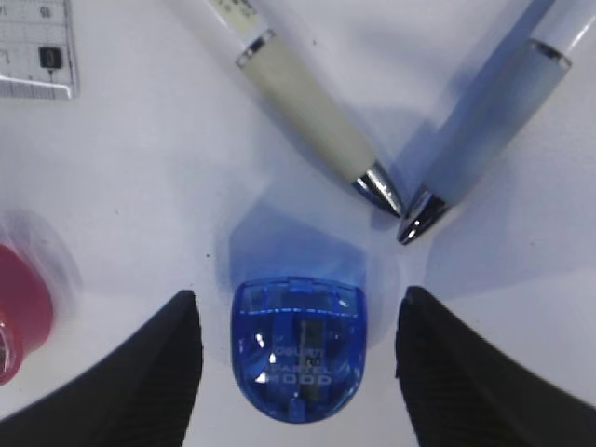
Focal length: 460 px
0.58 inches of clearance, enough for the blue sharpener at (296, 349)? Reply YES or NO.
NO
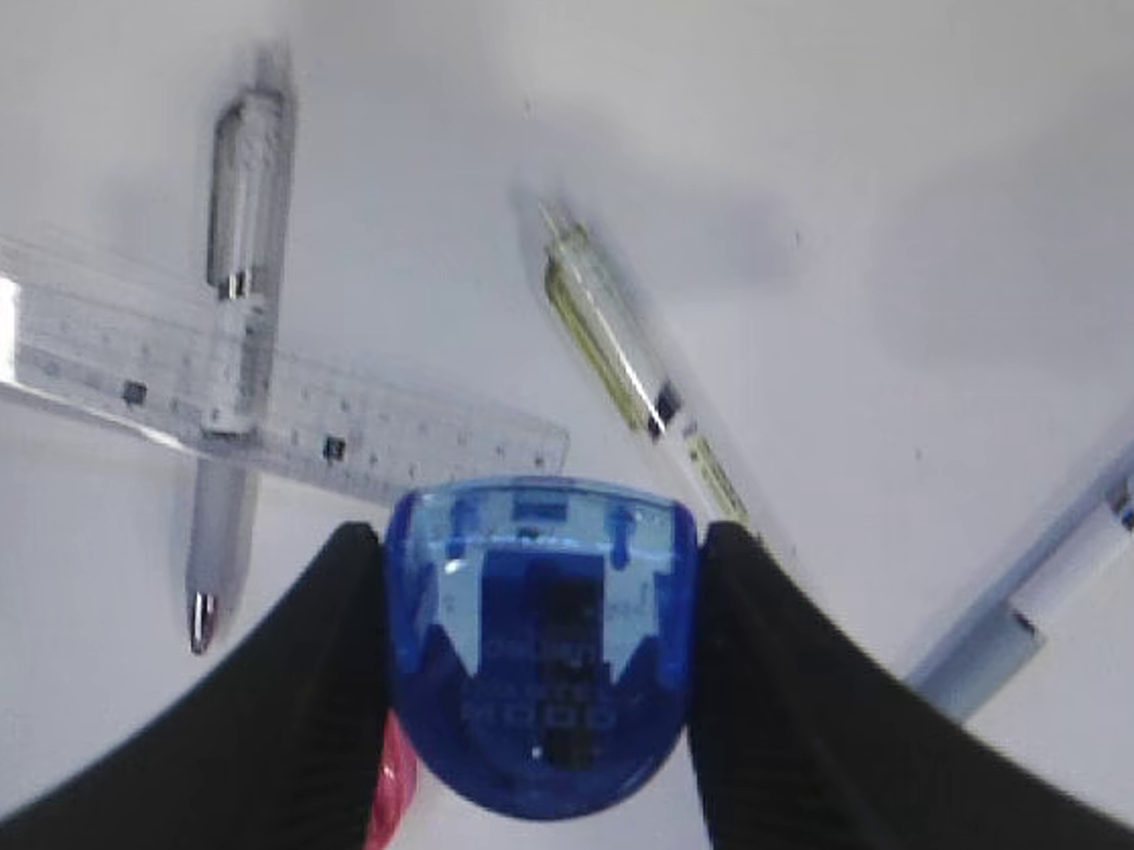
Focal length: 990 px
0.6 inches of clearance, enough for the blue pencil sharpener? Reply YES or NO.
NO
